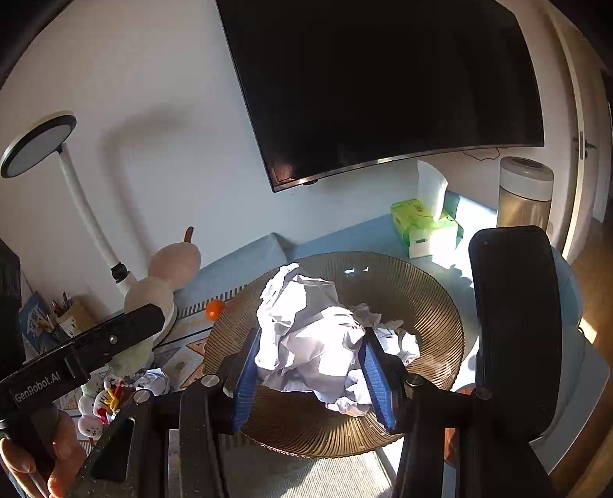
Less than 26 cm between the lens and point [499, 165]?
(1) Yes
(2) No
Answer: 2
Check whether the distance from the camera to point [355, 176] exceeds 20 cm.
(1) No
(2) Yes
Answer: 2
Tell me the distance from the camera to point [369, 158].
(1) 38.5 cm
(2) 10.9 cm
(3) 20.5 cm
(4) 72.3 cm
Answer: 1
Judging by depth only, is point [323, 215] nearer to the viewer than point [489, 393]?
(1) No
(2) Yes
Answer: 1
distance from point [489, 393] to point [403, 366]?
(1) 5.3 cm
(2) 2.5 cm
(3) 7.6 cm
(4) 3.7 cm
Answer: 4
How far off is point [323, 215] from point [249, 250]?
(1) 17.7 cm
(2) 31.5 cm
Answer: 1
